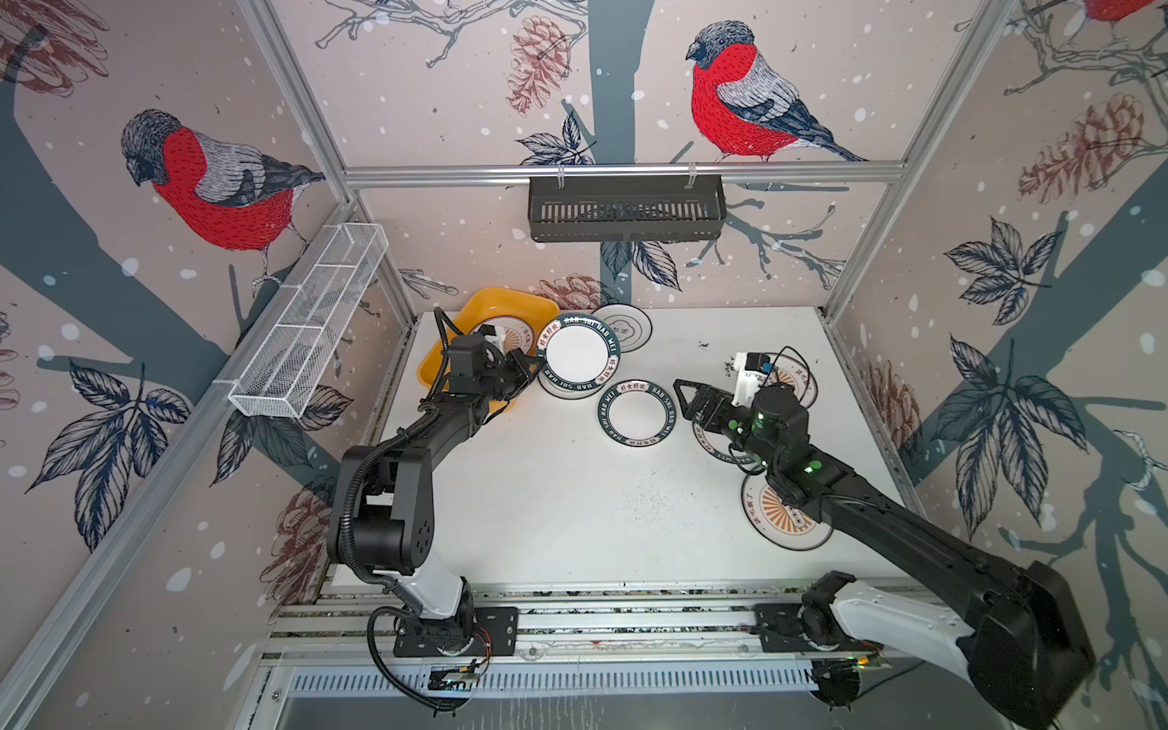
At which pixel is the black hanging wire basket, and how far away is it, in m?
(693, 208), 0.957 m
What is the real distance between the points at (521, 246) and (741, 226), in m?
0.543
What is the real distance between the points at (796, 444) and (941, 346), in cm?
46.2
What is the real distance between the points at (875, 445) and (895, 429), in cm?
8.2
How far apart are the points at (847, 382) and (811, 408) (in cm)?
15.6
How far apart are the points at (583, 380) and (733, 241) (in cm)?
53.9
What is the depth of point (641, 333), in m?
1.171
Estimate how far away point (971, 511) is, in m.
0.797
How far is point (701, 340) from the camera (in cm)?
116.4
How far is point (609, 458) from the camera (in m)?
0.961
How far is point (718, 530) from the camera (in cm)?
85.2
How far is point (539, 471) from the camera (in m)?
0.940
